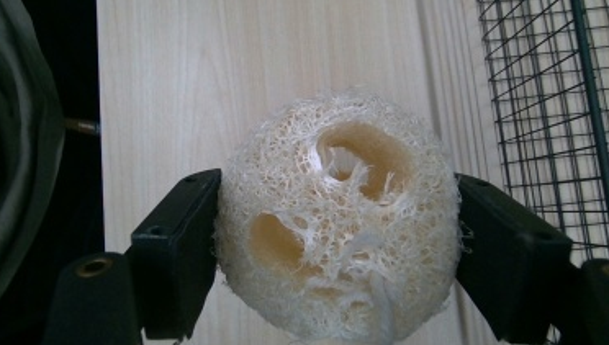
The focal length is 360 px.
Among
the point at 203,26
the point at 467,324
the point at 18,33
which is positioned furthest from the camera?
the point at 18,33

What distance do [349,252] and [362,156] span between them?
21 millimetres

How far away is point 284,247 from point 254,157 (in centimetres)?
2.0

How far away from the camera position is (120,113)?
0.222 metres

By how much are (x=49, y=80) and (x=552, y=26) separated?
401 mm

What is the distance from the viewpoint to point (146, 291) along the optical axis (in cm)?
6.6

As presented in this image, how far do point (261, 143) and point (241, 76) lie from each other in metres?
0.160

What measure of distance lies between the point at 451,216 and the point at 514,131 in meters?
0.176

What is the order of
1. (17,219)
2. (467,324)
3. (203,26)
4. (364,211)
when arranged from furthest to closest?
(17,219)
(203,26)
(467,324)
(364,211)

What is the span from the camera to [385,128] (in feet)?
0.241

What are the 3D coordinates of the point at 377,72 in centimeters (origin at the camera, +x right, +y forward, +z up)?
(4.5, 22.3, 6.3)

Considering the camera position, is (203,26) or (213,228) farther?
(203,26)

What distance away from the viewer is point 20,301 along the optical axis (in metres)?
0.297

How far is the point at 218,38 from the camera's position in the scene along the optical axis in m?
0.227

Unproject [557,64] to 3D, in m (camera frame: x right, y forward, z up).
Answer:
(0.153, 0.217, 0.066)

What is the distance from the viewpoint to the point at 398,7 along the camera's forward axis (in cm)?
22.7

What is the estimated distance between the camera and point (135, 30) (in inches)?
8.96

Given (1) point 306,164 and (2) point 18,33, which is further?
(2) point 18,33

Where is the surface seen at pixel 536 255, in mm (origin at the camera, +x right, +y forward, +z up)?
(41, 64, -15)

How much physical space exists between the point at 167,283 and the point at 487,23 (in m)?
0.241

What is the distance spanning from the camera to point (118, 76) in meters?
0.224

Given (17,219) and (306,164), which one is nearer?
(306,164)

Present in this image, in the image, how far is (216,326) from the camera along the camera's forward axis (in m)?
0.210
